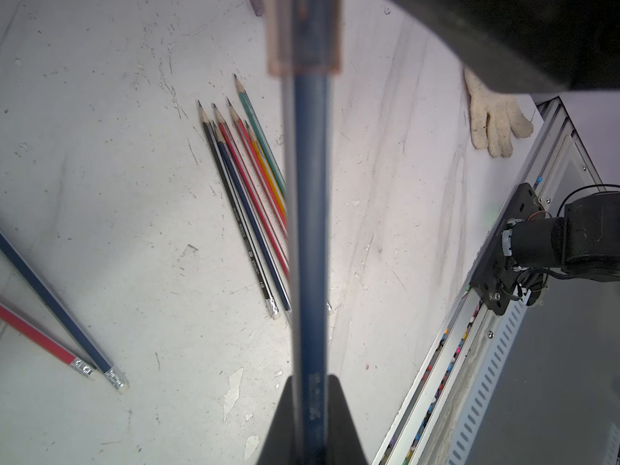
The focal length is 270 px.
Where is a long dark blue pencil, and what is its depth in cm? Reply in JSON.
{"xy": [220, 138], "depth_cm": 23.7}
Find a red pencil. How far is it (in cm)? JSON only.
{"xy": [72, 362], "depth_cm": 18.4}
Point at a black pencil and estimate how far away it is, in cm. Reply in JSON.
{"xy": [204, 118], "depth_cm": 23.1}
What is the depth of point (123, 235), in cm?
20.5
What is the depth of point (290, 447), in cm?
6.0
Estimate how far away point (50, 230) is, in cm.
18.7
